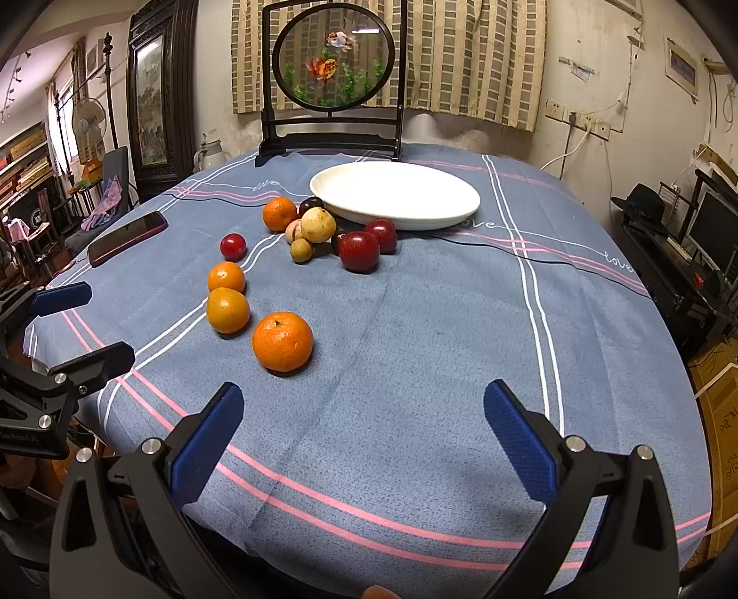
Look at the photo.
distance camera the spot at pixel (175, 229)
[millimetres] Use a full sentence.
The distance from the camera to the spot at pixel (175, 229) comes out to 377 millimeters.
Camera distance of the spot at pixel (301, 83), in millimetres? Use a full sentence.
The range from the camera to the spot at pixel (301, 83) is 546 millimeters.
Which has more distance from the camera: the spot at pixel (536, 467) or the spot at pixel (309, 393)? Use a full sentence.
Measured from the camera, the farther of the spot at pixel (309, 393) and the spot at pixel (536, 467) is the spot at pixel (309, 393).
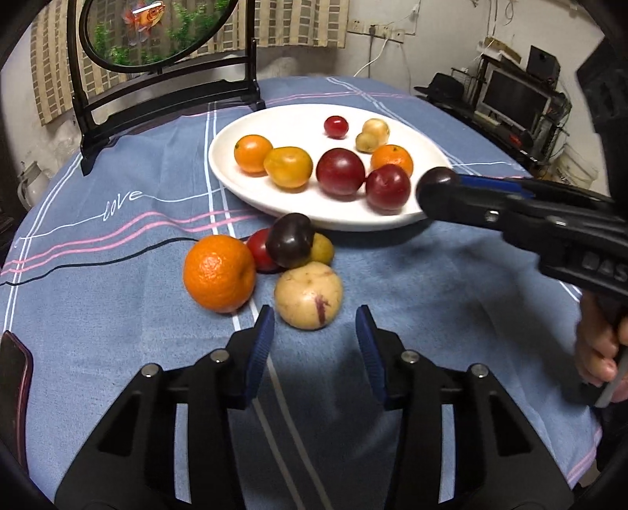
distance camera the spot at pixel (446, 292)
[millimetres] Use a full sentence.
The distance from the camera to the spot at pixel (446, 292) comes out to 155 millimeters.
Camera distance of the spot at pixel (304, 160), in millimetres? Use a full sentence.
The range from the camera to the spot at pixel (304, 160) is 190 millimeters.
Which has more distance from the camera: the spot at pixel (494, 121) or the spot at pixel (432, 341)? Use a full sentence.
Measured from the camera, the farther of the spot at pixel (432, 341) and the spot at pixel (494, 121) is the spot at pixel (494, 121).
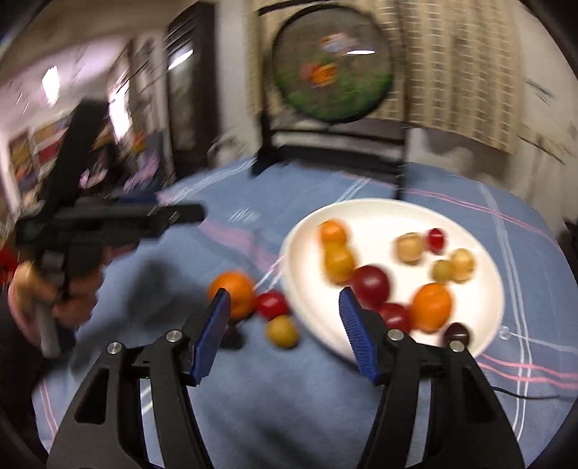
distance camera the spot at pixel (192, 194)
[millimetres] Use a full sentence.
The distance from the camera to the spot at pixel (192, 194) comes out to 434 millimeters.
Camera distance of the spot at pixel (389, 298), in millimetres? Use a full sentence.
The range from the camera to the spot at pixel (389, 298) is 171 millimeters.
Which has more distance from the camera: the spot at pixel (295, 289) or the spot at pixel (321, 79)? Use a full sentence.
Measured from the camera, the farther of the spot at pixel (321, 79) and the spot at pixel (295, 289) is the spot at pixel (321, 79).
